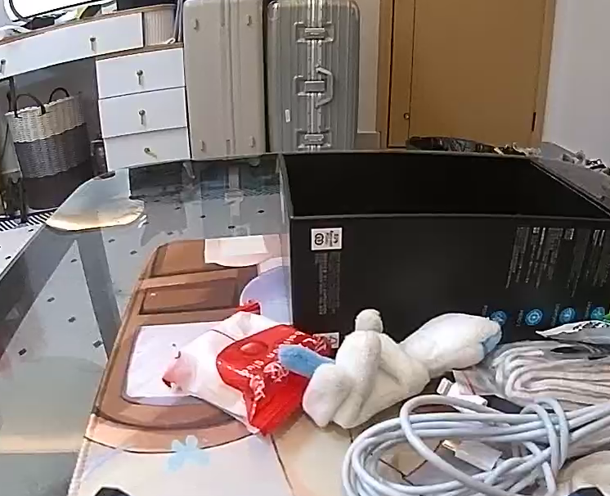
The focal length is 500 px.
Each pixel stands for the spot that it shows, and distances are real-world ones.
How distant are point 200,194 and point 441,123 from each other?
2.249 meters

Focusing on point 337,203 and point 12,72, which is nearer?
point 337,203

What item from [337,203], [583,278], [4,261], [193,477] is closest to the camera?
[193,477]

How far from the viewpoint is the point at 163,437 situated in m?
0.194

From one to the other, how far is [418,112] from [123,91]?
142.9 cm

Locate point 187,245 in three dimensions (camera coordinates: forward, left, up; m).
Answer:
(0.376, 0.089, 0.004)

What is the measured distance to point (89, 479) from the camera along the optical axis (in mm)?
172

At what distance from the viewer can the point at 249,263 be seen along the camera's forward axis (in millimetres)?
343

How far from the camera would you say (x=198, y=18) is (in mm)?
1719

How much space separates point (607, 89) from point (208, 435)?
2467 mm

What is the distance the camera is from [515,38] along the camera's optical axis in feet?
7.667

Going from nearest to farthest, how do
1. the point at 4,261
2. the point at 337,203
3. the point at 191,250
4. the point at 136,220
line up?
the point at 337,203
the point at 191,250
the point at 136,220
the point at 4,261

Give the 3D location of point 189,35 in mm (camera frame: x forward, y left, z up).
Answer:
(1743, 438, 809)

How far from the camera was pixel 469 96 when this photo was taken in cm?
245.8

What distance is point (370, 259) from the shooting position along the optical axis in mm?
219

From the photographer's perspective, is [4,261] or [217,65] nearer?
[4,261]

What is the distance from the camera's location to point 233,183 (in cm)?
53.3

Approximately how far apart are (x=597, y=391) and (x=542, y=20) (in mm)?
2734

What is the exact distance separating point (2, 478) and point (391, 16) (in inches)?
97.22

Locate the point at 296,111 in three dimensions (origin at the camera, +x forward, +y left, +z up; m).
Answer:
(1.905, 0.039, 0.530)

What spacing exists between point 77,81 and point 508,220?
236.0 cm

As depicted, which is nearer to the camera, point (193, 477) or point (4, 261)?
point (193, 477)

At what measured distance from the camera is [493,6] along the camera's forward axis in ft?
7.383
